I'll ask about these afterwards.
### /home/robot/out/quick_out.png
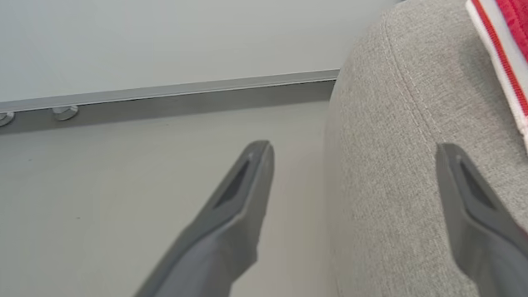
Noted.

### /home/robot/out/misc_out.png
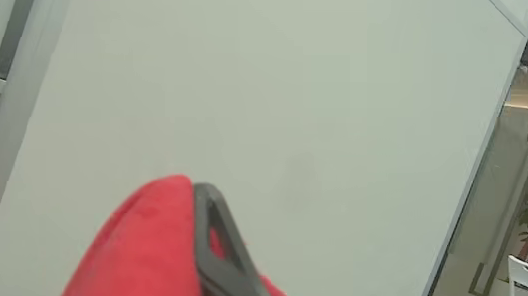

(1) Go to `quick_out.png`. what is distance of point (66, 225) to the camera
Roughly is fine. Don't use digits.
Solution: fifty-nine centimetres
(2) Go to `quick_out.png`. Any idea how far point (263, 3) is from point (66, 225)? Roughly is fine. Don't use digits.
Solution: thirty-nine centimetres
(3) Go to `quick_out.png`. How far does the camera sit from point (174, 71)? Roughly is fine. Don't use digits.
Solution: sixty-two centimetres
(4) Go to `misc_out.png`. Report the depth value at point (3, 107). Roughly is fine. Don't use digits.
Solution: fifty-one centimetres
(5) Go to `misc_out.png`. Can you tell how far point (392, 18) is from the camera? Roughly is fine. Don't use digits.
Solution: ninety centimetres
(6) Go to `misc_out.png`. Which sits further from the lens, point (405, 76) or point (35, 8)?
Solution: point (405, 76)
